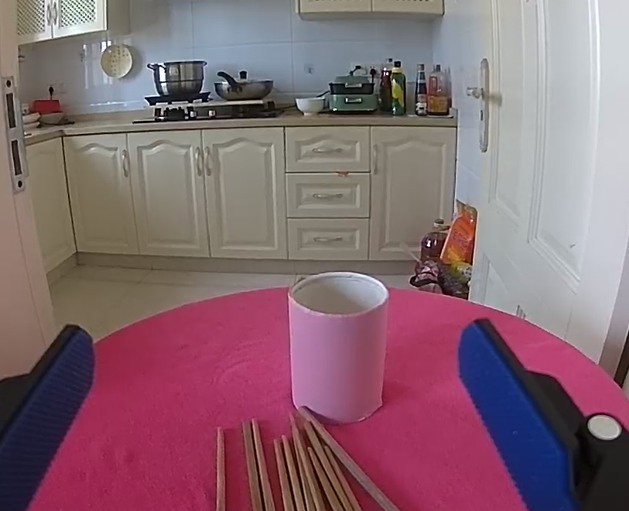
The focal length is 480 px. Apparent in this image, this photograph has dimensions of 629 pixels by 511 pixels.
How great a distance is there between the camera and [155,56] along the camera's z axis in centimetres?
232.1

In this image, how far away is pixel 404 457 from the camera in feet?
0.960

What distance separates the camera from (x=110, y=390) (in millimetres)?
345

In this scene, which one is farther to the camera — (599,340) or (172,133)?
(172,133)

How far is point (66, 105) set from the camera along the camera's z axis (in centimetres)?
243.8

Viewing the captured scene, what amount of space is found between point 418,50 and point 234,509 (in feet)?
7.748

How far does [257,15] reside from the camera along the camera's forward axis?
7.279 ft

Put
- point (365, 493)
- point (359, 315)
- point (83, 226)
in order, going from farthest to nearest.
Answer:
point (83, 226) > point (359, 315) > point (365, 493)

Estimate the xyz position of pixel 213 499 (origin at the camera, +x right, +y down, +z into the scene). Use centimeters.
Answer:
(-5.7, 14.8, 25.4)

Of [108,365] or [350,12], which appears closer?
[108,365]

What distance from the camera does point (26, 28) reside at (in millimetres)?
2086

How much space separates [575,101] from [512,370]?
2.364 ft

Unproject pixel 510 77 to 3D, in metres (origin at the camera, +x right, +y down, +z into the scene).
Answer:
(0.444, -0.379, 0.942)

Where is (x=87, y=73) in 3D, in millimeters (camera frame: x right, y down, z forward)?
(-1298, -1027, 2364)

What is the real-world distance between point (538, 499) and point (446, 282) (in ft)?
5.257

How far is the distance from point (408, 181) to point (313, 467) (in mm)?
1890

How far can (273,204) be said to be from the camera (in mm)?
2140

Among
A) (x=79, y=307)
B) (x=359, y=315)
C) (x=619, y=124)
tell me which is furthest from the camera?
(x=79, y=307)

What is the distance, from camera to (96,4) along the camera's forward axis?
2.034m

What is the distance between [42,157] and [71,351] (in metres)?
2.207

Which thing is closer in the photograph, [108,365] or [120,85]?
[108,365]

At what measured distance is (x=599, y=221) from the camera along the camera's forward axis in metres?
0.599

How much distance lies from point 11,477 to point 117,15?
2663 mm
